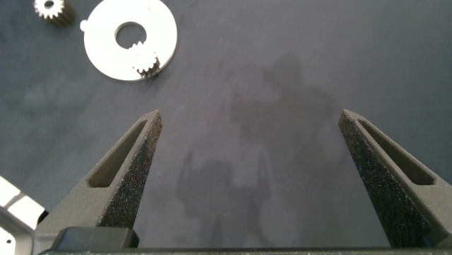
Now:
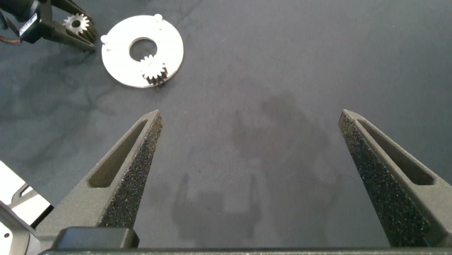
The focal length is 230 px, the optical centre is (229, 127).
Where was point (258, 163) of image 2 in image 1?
[265, 159]
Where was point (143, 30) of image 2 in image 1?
[129, 14]
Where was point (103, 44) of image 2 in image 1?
[84, 32]
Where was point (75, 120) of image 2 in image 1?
[64, 120]
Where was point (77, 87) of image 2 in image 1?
[61, 83]
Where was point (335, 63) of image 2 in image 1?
[349, 41]
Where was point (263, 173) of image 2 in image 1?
[271, 169]
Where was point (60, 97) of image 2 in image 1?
[44, 95]
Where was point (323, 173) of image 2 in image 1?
[335, 166]
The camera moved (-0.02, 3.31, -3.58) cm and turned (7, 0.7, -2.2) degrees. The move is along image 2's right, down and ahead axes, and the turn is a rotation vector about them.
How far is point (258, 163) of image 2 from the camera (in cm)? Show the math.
Same point in image 1: (265, 159)
Lens distortion: small
Corrected for the turn = (265, 159) rotated by (-7, -0.7, 2.2) degrees = (261, 190)
Disparity in y = 190 - 163 = 27 px
Pixels from centre = 190 - 127 = 63 px
Depth = (focal length * move down - pixels from centre * move ahead) / disparity = (230 * 3.31 - 63 * (-3.58)) / 27 = (761.3 - (-225.54)) / 27 = 986.84 / 27 = 36.5 cm
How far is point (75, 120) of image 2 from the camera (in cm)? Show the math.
Same point in image 1: (64, 120)
Lens distortion: small
Corrected for the turn = (64, 120) rotated by (-7, -0.7, 2.2) degrees = (59, 142)
Disparity in y = 142 - 120 = 22 px
Pixels from centre = 142 - 127 = 15 px
Depth = (focal length * move down - pixels from centre * move ahead) / disparity = (230 * 3.31 - 15 * (-3.58)) / 22 = (761.3 - (-53.7)) / 22 = 815 / 22 = 37.0 cm
